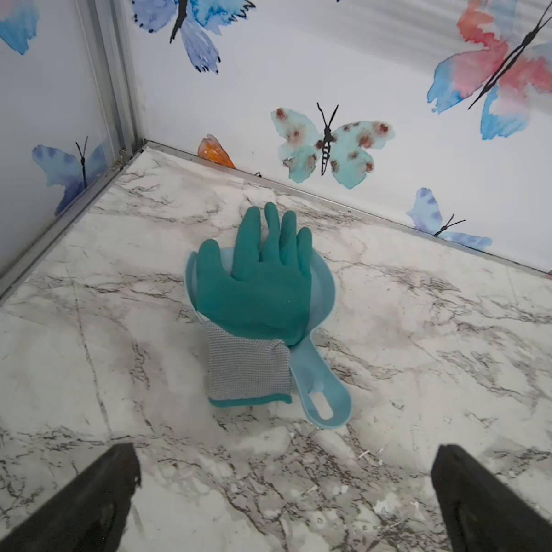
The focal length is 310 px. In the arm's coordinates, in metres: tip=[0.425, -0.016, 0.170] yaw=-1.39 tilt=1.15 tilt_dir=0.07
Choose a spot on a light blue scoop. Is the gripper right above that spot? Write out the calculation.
Light blue scoop: pixel (321, 397)
Spot straight below the gripper: (231, 504)
Gap right in the image: about 0.064 m
Gap up in the image: about 0.067 m
Image right, in the arm's axes = (cos(yaw), sin(yaw)) = (cos(-1.39), sin(-1.39)) = (0.180, -0.984)
Image up, in the arm's axes = (-sin(yaw), cos(yaw)) = (0.984, 0.180)
Move = gap right * image right + gap up * image up = 0.064 * (0.180, -0.984) + 0.067 * (0.984, 0.180) = (0.077, -0.051) m
New position = tip + move = (0.425, -0.016) + (0.077, -0.051) = (0.502, -0.067) m
Distance to move = sqrt(0.077^2 + (-0.051)^2) = 0.092 m
Lined up (within 0.02 m)? 0.092 >= 0.02, so no
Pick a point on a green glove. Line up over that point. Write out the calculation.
Green glove: pixel (258, 286)
Spot straight below the gripper: (231, 504)
Gap right in the image: about 0.008 m
Gap up in the image: about 0.160 m
Image right, in the arm's axes = (cos(yaw), sin(yaw)) = (cos(-1.39), sin(-1.39)) = (0.180, -0.984)
Image up, in the arm's axes = (-sin(yaw), cos(yaw)) = (0.984, 0.180)
Move = gap right * image right + gap up * image up = 0.008 * (0.180, -0.984) + 0.160 * (0.984, 0.180) = (0.159, 0.021) m
New position = tip + move = (0.425, -0.016) + (0.159, 0.021) = (0.584, 0.005) m
Distance to move = sqrt(0.159^2 + 0.021^2) = 0.160 m
Lined up before the move (within 0.02 m)? 0.160 >= 0.02, so no
